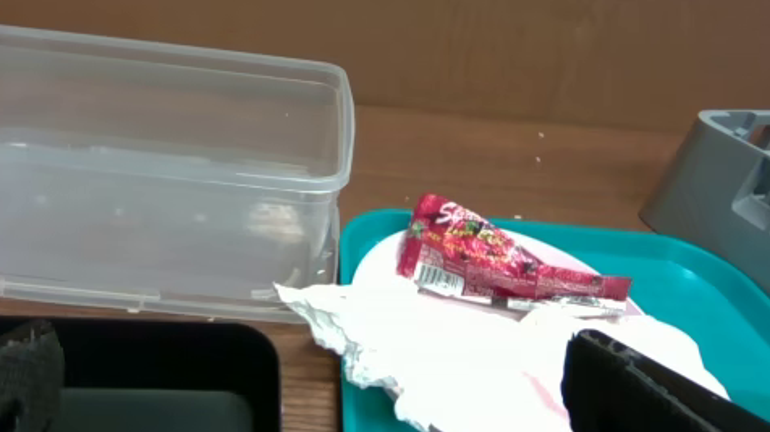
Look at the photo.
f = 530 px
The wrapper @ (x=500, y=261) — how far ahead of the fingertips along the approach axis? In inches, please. Something like 7.7 in.
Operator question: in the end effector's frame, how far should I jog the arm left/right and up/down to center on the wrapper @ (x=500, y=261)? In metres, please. Move 0.115 m right and 0.124 m down.
